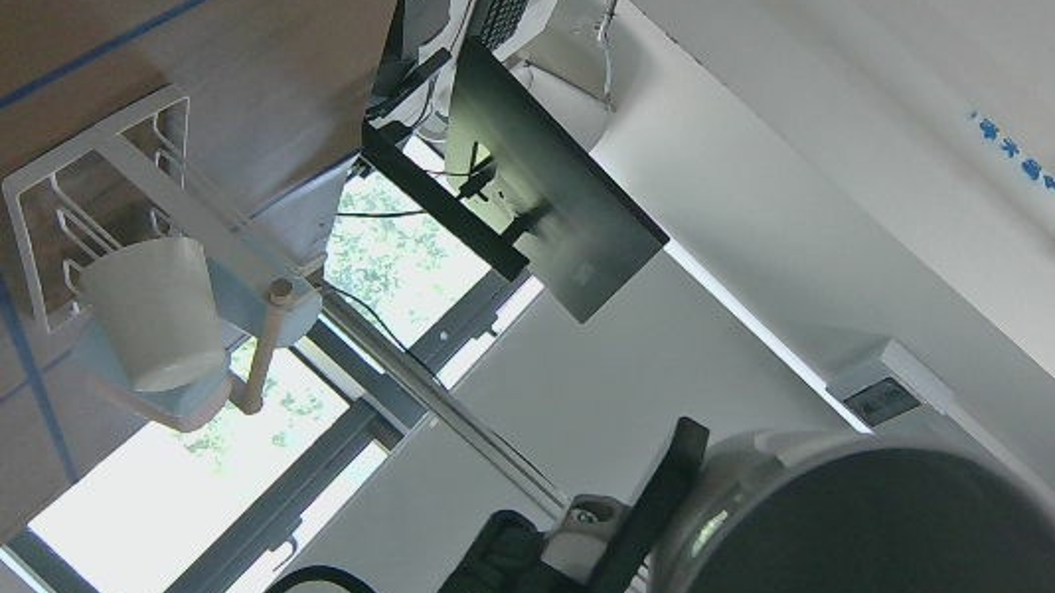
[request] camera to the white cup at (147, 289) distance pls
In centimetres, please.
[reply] That's 58.1 cm.
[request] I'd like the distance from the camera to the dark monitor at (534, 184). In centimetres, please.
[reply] Approximately 112.6 cm.
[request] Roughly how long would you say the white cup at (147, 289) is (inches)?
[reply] Best guess, 3.7 in.
